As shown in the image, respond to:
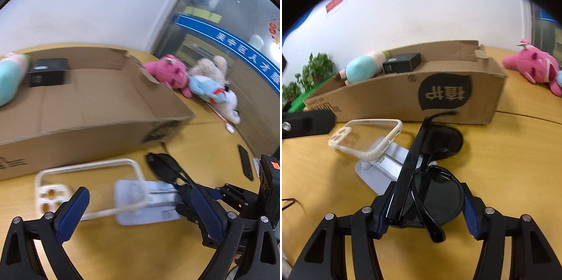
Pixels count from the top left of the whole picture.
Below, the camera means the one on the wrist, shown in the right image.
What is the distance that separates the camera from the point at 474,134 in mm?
171

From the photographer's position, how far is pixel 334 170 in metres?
0.177

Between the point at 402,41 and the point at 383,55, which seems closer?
the point at 383,55

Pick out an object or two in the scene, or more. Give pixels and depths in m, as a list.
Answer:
- open brown cardboard box (406,99): 0.168 m
- white flat packet (386,166): 0.142 m
- yellow wooden table (524,172): 0.119 m
- black plastic sunglasses (427,183): 0.113 m

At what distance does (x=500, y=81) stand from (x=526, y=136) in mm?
98

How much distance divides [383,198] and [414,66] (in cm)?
39.4

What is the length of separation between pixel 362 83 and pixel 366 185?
0.451ft

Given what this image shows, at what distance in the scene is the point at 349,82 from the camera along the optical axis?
35.5 cm

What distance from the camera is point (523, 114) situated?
0.179 meters

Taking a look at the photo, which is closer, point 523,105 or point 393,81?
point 393,81

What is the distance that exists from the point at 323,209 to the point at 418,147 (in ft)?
0.556

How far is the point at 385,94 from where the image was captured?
0.169 metres

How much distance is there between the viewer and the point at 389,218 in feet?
0.252

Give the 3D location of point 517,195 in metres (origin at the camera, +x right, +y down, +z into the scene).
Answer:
(0.103, 0.059, 0.106)

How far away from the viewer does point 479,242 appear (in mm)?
87

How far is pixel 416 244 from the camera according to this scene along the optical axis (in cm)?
9.7

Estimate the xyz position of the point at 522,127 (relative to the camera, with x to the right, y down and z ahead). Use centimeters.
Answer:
(15.7, -2.2, 16.2)

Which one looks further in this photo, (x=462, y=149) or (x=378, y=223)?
(x=462, y=149)
